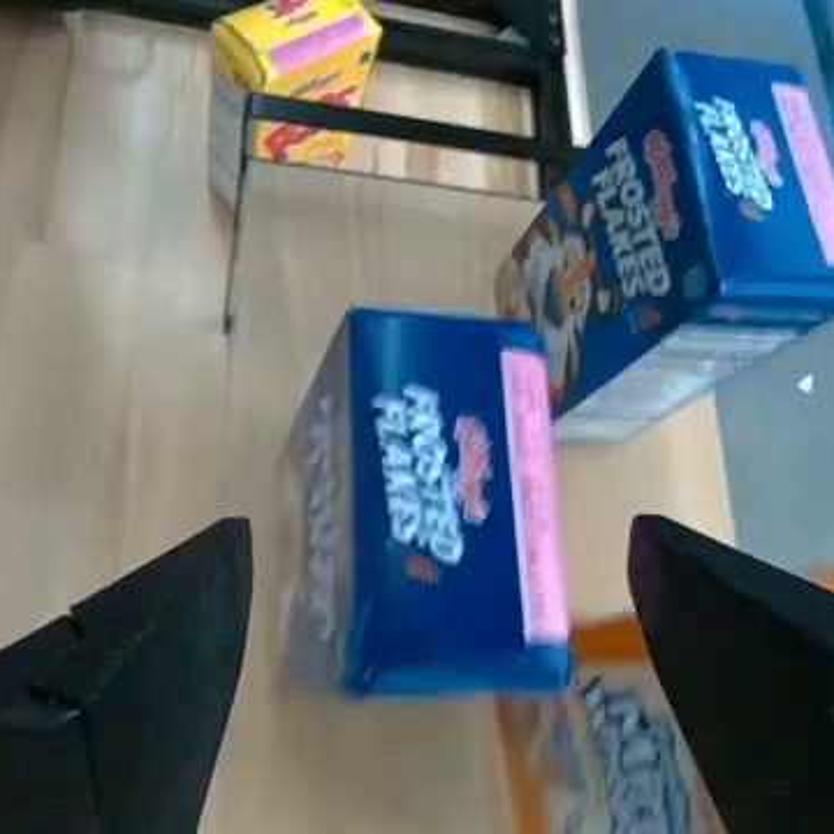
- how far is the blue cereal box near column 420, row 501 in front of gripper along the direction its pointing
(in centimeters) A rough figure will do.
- 2 centimeters.
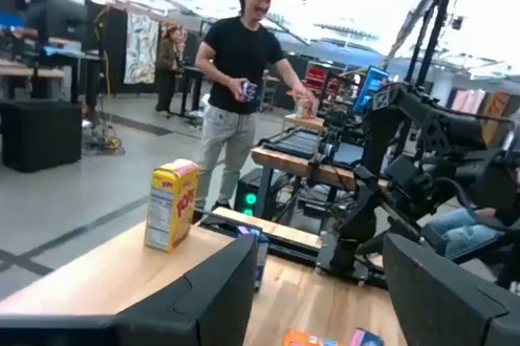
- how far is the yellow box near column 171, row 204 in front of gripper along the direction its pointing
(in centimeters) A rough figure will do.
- 35 centimeters.
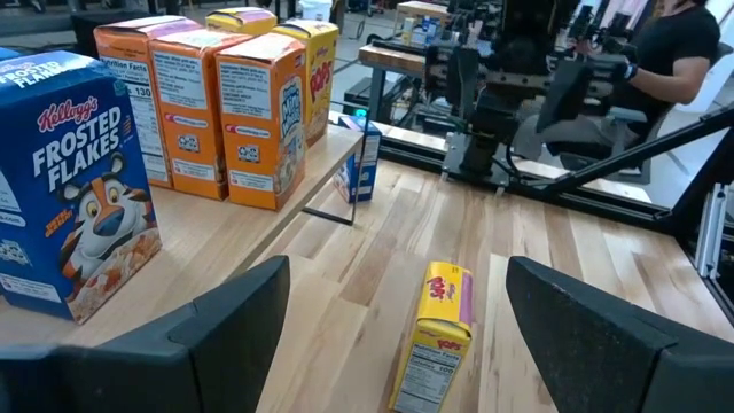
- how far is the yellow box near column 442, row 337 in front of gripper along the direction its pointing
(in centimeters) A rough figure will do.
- 12 centimeters.
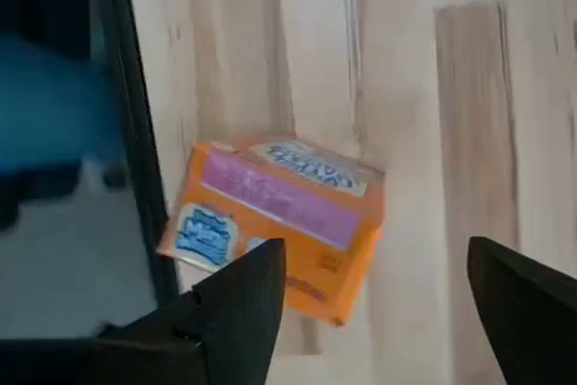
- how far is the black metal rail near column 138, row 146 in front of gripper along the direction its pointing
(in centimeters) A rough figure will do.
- 17 centimeters.
